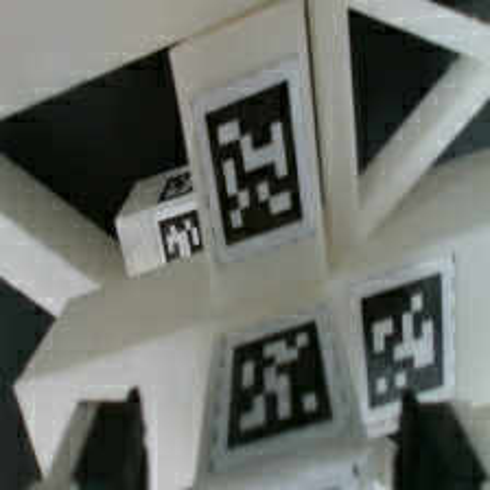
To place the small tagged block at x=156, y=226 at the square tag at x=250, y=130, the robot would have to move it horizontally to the right in the image.
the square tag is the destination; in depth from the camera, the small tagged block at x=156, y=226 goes closer
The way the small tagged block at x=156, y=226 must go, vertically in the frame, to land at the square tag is up.
